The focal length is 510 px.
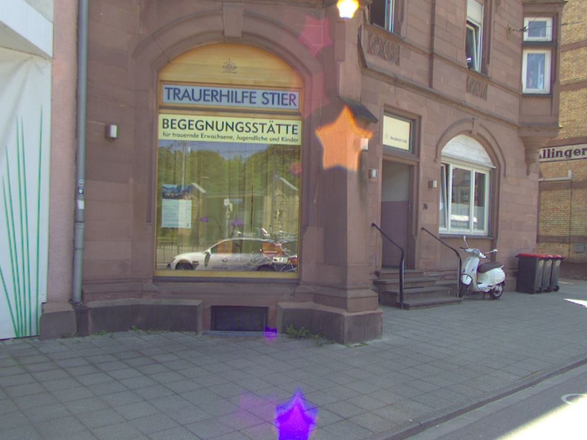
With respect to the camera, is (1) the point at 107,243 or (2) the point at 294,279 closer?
(1) the point at 107,243

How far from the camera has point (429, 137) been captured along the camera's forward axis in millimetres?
11738

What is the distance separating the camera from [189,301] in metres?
6.87

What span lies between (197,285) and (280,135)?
2.40 metres

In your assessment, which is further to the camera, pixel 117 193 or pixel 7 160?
pixel 117 193

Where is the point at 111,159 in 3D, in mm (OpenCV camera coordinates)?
(-2418, -768, 6754)

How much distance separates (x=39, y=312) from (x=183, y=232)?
2369 millimetres

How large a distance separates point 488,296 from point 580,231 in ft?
34.0

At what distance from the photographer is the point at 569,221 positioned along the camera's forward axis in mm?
20654

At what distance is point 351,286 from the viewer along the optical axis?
682 centimetres

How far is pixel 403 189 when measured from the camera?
11.8 meters

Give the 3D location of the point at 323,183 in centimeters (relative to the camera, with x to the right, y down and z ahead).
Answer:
(41, -49, 724)

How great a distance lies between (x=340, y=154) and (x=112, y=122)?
3.06m

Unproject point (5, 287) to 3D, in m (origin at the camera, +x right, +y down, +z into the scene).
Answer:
(-3.37, 0.76, 5.84)

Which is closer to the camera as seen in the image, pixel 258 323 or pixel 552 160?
pixel 258 323

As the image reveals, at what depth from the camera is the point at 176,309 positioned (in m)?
6.80

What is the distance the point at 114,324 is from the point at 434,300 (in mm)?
6213

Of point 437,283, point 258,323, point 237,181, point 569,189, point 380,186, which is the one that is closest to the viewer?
point 258,323

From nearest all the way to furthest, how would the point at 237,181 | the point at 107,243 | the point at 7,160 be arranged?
the point at 7,160 < the point at 107,243 < the point at 237,181

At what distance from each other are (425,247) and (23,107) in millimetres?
8521

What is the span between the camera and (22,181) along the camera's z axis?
6.00 metres

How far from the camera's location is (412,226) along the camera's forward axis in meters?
11.5

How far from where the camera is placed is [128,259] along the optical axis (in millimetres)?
6931
